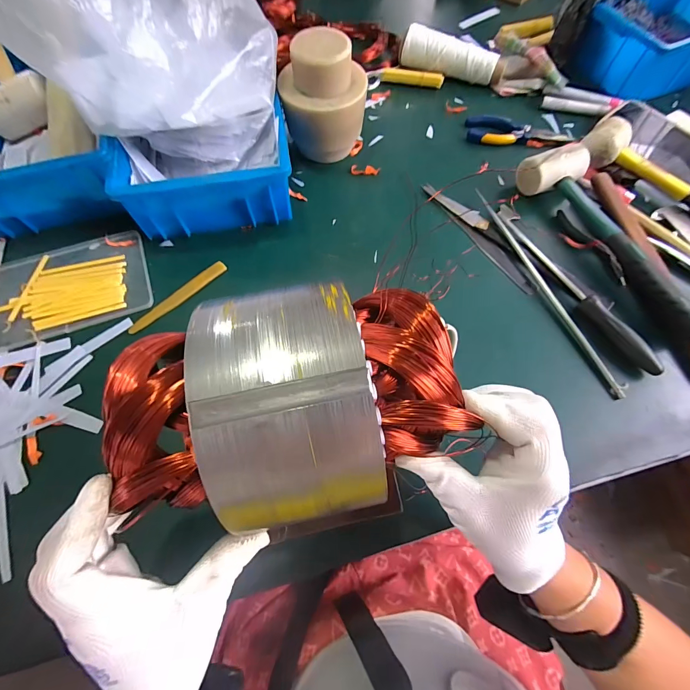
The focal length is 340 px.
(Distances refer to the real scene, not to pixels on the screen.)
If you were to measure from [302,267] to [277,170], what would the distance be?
110mm

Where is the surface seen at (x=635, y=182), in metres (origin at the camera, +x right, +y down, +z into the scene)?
(0.402, -0.225, 0.468)

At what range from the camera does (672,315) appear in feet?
1.206

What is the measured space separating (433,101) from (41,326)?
2.071 ft

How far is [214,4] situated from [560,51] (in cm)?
57.3

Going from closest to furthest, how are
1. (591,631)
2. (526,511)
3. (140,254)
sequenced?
(526,511) < (591,631) < (140,254)

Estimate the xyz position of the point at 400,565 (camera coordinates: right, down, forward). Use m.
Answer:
(0.074, 0.290, 0.445)

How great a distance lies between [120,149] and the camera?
392 mm

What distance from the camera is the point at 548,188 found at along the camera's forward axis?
0.443 meters

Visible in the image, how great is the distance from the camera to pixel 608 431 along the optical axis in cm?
34.8

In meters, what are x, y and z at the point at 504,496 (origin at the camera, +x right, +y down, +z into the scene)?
(0.094, 0.090, 0.200)

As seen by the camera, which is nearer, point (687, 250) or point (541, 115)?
point (687, 250)

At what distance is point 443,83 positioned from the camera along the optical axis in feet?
1.837

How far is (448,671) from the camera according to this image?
0.321 metres

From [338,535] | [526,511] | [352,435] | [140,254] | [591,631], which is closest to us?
[352,435]

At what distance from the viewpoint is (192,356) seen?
0.547ft

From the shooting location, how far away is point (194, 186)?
1.246ft

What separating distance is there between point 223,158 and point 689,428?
581mm

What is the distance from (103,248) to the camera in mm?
428

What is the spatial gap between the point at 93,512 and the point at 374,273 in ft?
1.112

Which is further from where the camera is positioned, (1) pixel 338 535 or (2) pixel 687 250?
(2) pixel 687 250

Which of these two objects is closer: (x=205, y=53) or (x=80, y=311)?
(x=205, y=53)

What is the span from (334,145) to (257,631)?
637 mm
